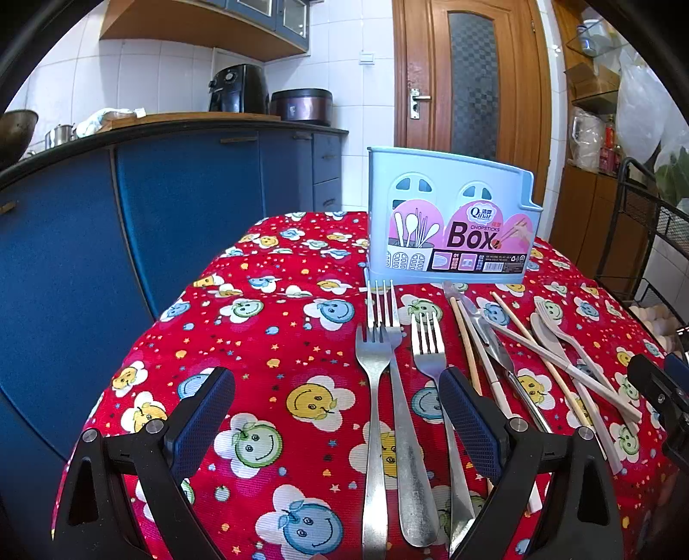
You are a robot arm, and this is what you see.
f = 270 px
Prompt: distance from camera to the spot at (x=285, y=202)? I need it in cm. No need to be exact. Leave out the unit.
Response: 91

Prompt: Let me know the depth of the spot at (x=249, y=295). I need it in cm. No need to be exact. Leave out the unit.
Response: 26

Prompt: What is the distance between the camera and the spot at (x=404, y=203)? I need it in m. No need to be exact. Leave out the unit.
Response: 0.22

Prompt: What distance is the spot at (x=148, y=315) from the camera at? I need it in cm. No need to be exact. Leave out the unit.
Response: 46

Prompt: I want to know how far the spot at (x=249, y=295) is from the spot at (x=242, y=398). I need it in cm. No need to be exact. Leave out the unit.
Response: 13

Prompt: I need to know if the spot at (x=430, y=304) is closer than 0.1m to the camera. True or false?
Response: false

